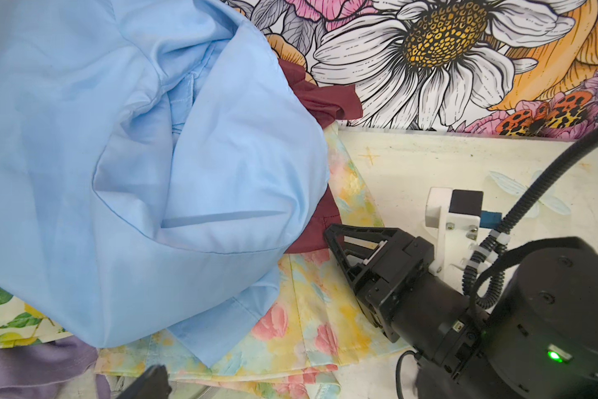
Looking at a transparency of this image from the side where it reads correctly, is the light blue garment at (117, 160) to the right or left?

left

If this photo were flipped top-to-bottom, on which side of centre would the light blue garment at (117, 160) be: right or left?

left

